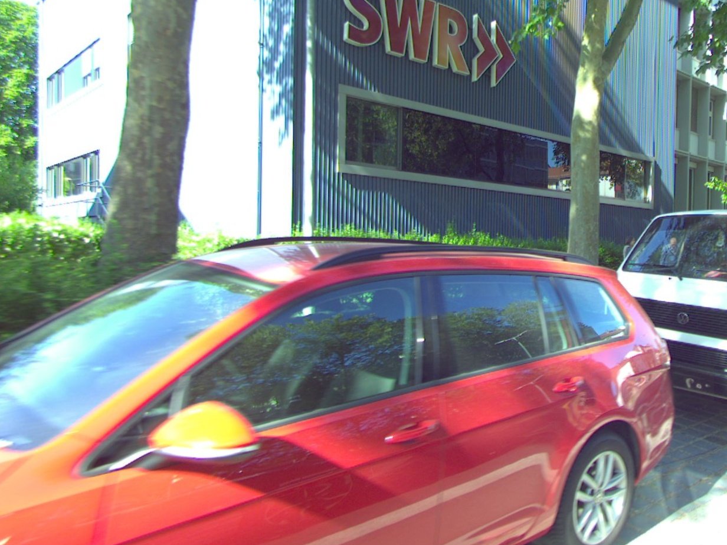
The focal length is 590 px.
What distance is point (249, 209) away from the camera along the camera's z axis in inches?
557

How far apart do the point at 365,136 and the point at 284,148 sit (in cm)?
487

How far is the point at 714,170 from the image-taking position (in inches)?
1067

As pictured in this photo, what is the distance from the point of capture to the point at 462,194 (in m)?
15.5

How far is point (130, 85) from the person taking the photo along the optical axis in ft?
15.3

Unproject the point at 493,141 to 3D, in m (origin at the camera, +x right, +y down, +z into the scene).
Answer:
(3.63, -3.53, 16.01)

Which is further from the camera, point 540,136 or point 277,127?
point 540,136

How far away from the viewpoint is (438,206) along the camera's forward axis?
49.3ft

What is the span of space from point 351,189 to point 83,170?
15843mm

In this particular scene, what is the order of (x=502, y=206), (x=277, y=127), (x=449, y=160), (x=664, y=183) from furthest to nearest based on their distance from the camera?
(x=664, y=183) → (x=502, y=206) → (x=449, y=160) → (x=277, y=127)

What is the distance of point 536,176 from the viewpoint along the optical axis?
671 inches

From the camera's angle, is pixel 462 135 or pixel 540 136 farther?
pixel 540 136

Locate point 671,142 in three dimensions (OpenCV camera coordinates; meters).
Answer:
(11.95, -4.86, 21.36)

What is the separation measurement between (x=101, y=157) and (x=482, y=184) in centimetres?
1445

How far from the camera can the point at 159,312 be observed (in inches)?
83.6

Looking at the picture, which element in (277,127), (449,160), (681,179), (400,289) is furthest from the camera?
(681,179)

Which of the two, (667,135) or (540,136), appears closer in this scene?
(540,136)

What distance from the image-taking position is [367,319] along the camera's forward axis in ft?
12.1

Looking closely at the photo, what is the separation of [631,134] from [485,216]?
26.1 ft

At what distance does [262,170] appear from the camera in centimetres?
1360

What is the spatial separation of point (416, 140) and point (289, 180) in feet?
11.9

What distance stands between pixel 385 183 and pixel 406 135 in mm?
1393

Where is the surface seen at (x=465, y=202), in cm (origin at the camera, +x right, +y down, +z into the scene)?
(276, -183, 1551)
